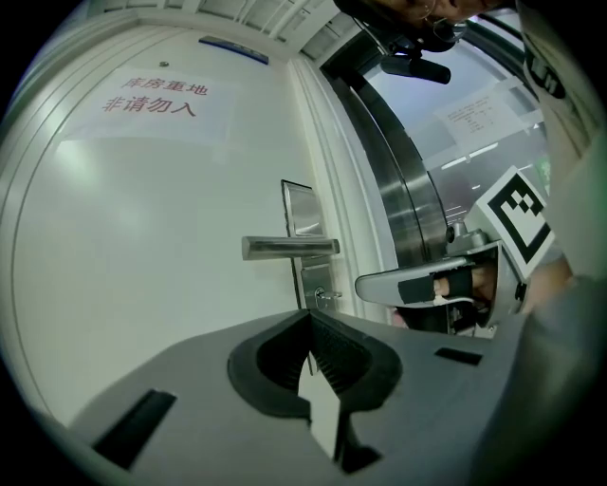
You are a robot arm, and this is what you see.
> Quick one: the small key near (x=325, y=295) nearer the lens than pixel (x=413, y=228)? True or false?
true
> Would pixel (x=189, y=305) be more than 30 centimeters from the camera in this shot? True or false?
false
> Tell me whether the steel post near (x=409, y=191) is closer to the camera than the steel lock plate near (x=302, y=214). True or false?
false
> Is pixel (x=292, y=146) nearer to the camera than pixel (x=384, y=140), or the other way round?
pixel (x=292, y=146)
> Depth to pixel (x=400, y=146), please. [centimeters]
48.2
